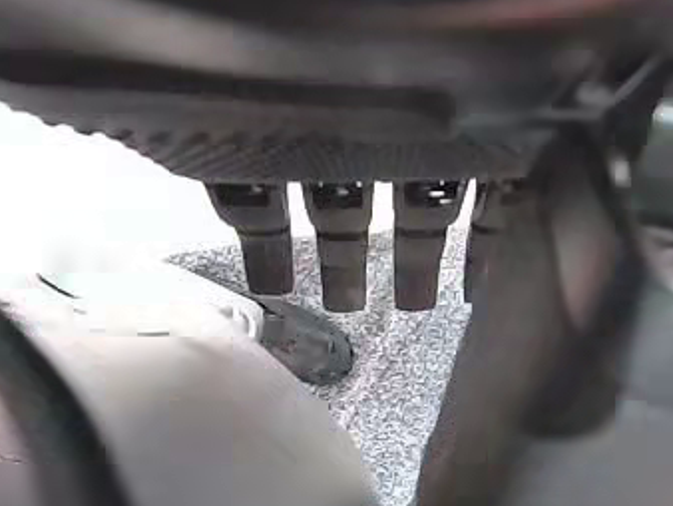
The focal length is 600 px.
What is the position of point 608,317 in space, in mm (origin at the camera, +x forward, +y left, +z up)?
(53, -25, -6)

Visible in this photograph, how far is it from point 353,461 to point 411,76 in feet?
0.193

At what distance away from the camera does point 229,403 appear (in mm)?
85

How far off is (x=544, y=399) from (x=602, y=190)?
0.021 m

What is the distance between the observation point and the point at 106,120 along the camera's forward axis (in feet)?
0.239

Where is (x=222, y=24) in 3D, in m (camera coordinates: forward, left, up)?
(0.059, 0.010, 0.020)

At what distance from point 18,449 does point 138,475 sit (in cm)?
1.4

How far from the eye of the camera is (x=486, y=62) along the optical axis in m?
0.058

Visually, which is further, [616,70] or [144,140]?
[144,140]

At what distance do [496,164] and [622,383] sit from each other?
33 millimetres

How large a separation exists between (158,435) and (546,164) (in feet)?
0.181

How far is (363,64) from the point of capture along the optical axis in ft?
0.196

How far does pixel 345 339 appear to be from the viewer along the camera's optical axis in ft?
1.924

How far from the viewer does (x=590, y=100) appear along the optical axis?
0.060 meters

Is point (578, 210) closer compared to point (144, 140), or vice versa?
point (578, 210)

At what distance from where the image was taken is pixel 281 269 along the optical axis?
6.73 inches

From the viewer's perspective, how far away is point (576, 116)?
6.1cm

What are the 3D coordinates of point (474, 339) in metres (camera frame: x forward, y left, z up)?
(0.073, -0.017, -0.011)

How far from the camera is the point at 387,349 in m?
0.590

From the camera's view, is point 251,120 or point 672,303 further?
point 251,120

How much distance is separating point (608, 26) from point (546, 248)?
20 millimetres
